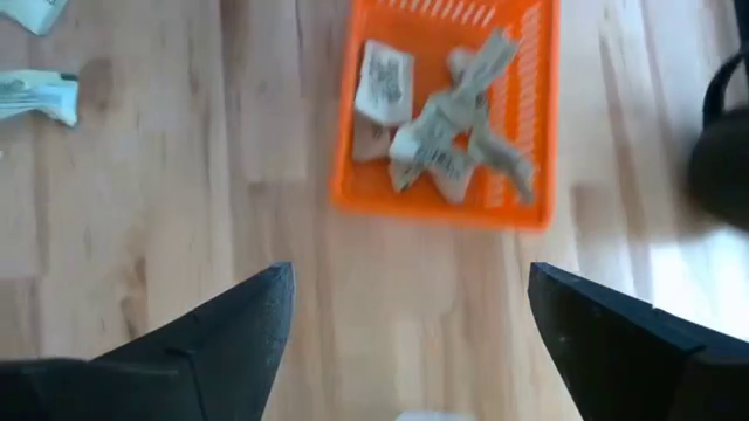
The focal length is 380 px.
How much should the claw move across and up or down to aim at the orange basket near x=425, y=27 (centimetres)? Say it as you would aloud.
Two centimetres to the right and eight centimetres up
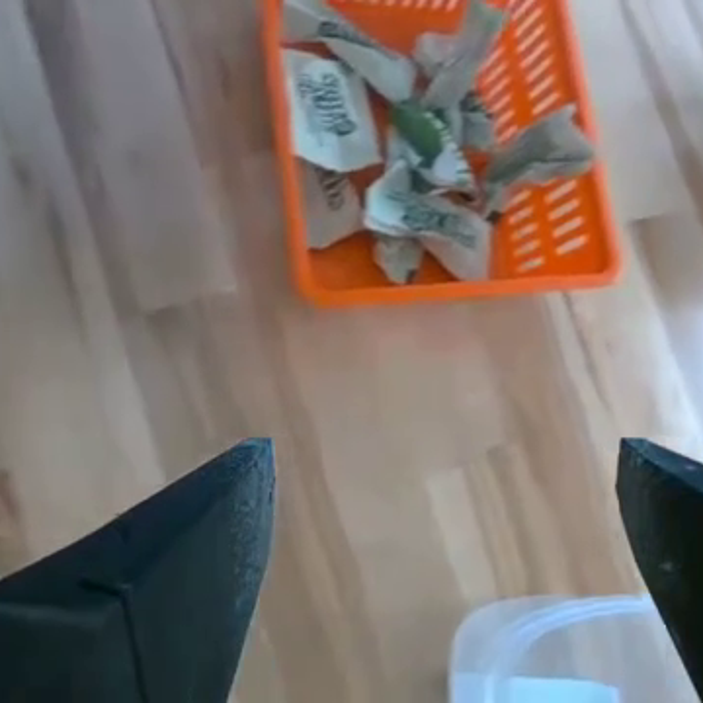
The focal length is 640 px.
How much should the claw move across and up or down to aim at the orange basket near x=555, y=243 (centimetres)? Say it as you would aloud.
Five centimetres to the right and one centimetre up
